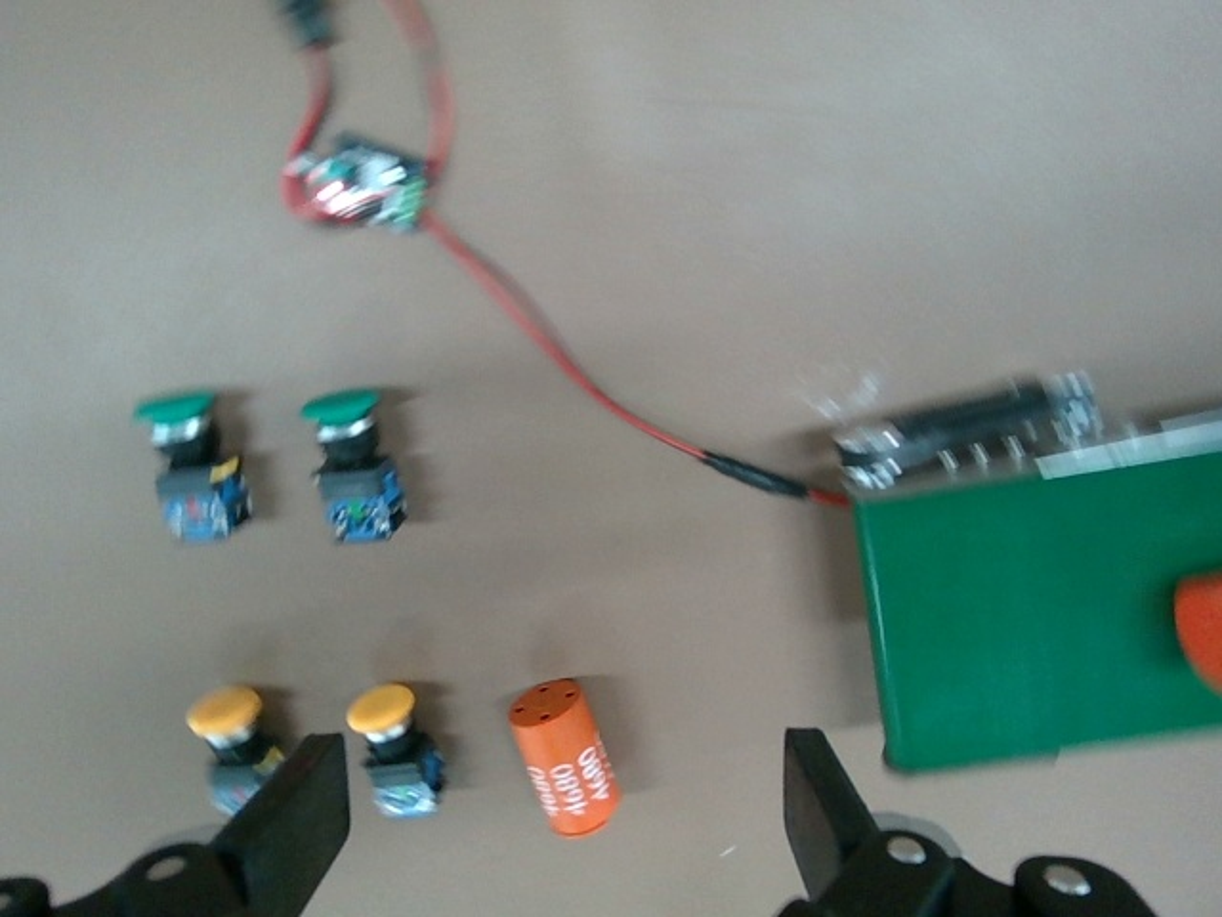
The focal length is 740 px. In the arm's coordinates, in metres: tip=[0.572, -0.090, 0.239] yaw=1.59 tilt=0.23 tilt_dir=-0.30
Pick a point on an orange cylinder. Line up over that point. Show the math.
Orange cylinder: at (554, 725)
Where the gripper would land: (630, 440)
Error right in the picture ≈ -0.043 m
Error up in the picture ≈ -0.152 m
Picture right, in the arm's axes = (cos(yaw), sin(yaw)) = (cos(1.59), sin(1.59)) = (-0.019, 1.000)
Picture up, in the arm's axes = (-sin(yaw), cos(yaw)) = (-1.000, -0.019)
Move = error right × picture right + error up × picture up = -0.043 × (-0.019, 1.000) + (-0.152) × (-1.000, -0.019) = (0.153, -0.040) m
Target = tip + move = (0.572, -0.090) + (0.153, -0.040) = (0.725, -0.130) m
Distance to move = √(0.153² + (-0.040)²) = 0.158 m
Lined up before the move (within 0.02 m)? 0.158 ≥ 0.02, so no
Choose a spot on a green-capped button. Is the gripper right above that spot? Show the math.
Green-capped button: at (337, 409)
Where the gripper would land: (630, 440)
Error right in the picture ≈ -0.148 m
Error up in the picture ≈ 0.026 m
Picture right, in the arm's axes = (cos(yaw), sin(yaw)) = (cos(1.59), sin(1.59)) = (-0.019, 1.000)
Picture up, in the arm's axes = (-sin(yaw), cos(yaw)) = (-1.000, -0.019)
Move = error right × picture right + error up × picture up = -0.148 × (-0.019, 1.000) + 0.026 × (-1.000, -0.019) = (-0.023, -0.148) m
Target = tip + move = (0.572, -0.090) + (-0.023, -0.148) = (0.549, -0.238) m
Distance to move = √((-0.023)² + (-0.148)²) = 0.150 m
Lined up (within 0.02 m)? 0.150 ≥ 0.02, so no
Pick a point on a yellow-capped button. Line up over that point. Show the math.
Yellow-capped button: at (384, 707)
Where the gripper would land: (630, 440)
Error right in the picture ≈ -0.148 m
Error up in the picture ≈ -0.157 m
Picture right, in the arm's axes = (cos(yaw), sin(yaw)) = (cos(1.59), sin(1.59)) = (-0.019, 1.000)
Picture up, in the arm's axes = (-sin(yaw), cos(yaw)) = (-1.000, -0.019)
Move = error right × picture right + error up × picture up = -0.148 × (-0.019, 1.000) + (-0.157) × (-1.000, -0.019) = (0.160, -0.145) m
Target = tip + move = (0.572, -0.090) + (0.160, -0.145) = (0.732, -0.235) m
Distance to move = √(0.160² + (-0.145)²) = 0.216 m
Lined up before the move (within 0.02 m)? 0.216 ≥ 0.02, so no
